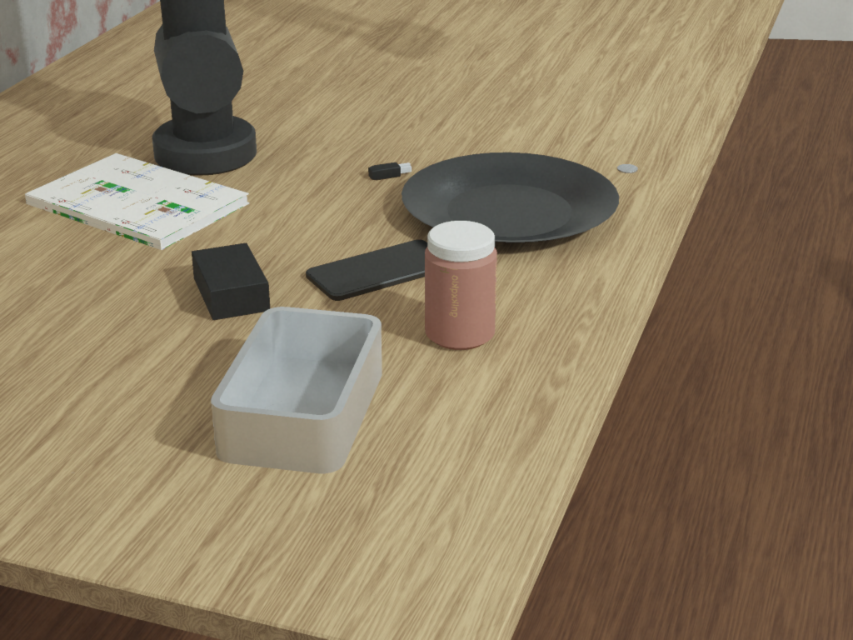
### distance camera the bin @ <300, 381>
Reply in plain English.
Looks like 4.4 ft.

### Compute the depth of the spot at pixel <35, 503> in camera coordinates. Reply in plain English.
The camera is 3.9 ft from the spot at pixel <35, 503>.

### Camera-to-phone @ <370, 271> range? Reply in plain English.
Close to 5.0 ft.

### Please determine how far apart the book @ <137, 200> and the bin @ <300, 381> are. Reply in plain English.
Somewhere around 1.5 ft.

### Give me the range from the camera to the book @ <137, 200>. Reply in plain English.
It's roughly 5.5 ft from the lens.

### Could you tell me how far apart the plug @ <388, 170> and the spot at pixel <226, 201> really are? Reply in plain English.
Approximately 0.7 ft.

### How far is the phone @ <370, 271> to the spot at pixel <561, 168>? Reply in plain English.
Straight line: 1.1 ft.

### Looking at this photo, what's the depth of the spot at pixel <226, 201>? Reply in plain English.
That's 5.5 ft.

